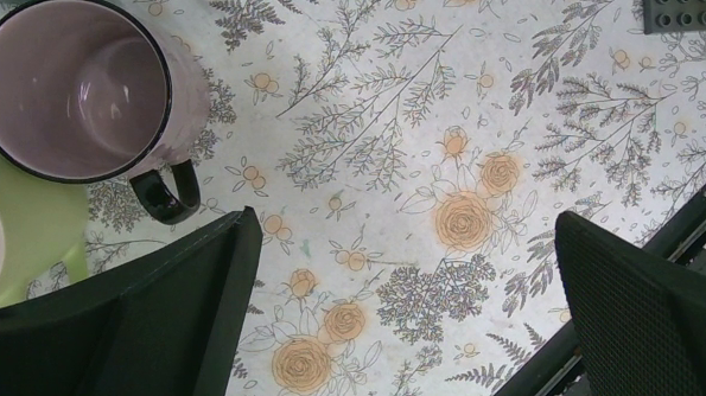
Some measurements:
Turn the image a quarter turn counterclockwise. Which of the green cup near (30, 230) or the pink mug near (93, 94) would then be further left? the pink mug
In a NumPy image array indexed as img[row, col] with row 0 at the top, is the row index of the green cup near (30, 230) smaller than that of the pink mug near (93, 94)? no
